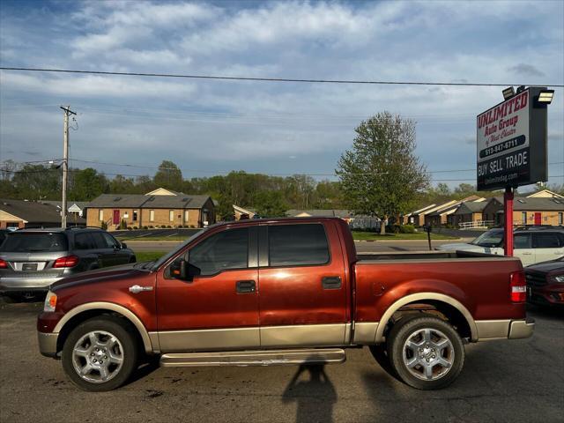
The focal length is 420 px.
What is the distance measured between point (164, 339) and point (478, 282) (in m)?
3.58

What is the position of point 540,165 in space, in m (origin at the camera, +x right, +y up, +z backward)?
(5.91, 1.06, -9.62)

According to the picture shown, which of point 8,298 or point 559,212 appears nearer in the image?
point 8,298

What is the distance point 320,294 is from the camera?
4680 millimetres

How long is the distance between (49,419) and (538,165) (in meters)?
10.3

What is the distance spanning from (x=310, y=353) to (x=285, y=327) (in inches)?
15.4

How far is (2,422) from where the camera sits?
3965 mm

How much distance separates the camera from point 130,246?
30859mm

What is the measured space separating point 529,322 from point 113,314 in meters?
4.78

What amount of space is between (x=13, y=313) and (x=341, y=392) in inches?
302

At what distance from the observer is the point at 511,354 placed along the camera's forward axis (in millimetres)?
5902

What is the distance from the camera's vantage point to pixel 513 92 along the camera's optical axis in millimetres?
10430

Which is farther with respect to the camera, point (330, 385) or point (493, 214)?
point (493, 214)

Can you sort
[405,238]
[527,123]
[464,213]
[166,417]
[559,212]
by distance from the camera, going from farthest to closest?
[464,213]
[559,212]
[405,238]
[527,123]
[166,417]

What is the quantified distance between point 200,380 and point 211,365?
69cm

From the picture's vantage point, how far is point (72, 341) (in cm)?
471

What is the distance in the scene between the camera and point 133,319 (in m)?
4.68

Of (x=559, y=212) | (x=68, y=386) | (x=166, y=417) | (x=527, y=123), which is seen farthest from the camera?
(x=559, y=212)

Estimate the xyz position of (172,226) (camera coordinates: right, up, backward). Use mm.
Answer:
(-17178, -2415, -65938)

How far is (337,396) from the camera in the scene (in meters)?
4.47

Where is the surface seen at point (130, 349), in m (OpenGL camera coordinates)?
(-1.69, -1.54, -4.70)

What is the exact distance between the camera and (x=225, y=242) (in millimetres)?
4922

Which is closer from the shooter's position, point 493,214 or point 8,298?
point 8,298
